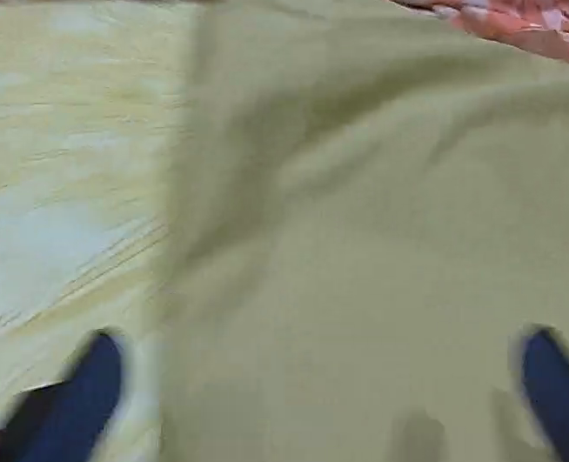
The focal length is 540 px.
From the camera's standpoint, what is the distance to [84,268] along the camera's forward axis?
179 millimetres

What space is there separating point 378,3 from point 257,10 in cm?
6.0

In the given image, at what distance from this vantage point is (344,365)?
0.161m

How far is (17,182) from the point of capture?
19.8 cm

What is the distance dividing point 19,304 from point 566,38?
35.1cm

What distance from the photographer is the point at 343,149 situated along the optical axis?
20.4cm

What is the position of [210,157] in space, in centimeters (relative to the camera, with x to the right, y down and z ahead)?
(-2.6, -2.6, 18.6)

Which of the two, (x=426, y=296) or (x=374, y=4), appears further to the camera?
(x=374, y=4)

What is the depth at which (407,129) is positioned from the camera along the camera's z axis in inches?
8.17

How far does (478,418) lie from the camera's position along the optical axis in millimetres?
159

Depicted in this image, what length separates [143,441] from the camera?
0.482 ft

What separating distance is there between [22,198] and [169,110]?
78mm

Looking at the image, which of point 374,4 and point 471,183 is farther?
point 374,4

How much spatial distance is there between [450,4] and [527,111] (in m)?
0.119

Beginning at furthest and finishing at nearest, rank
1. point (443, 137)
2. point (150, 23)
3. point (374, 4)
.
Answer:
point (150, 23), point (374, 4), point (443, 137)

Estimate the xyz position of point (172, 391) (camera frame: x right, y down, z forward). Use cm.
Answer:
(-3.4, 4.8, 15.2)

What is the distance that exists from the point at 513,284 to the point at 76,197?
6.51 inches

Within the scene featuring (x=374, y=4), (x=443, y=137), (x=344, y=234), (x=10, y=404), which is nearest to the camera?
(x=10, y=404)

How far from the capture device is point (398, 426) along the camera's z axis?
0.155 meters

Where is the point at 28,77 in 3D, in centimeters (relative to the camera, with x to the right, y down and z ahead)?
(-12.8, -7.4, 23.6)

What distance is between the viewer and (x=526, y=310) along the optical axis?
170 millimetres

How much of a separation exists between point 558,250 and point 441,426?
8.1cm

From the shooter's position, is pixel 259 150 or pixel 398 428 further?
pixel 259 150
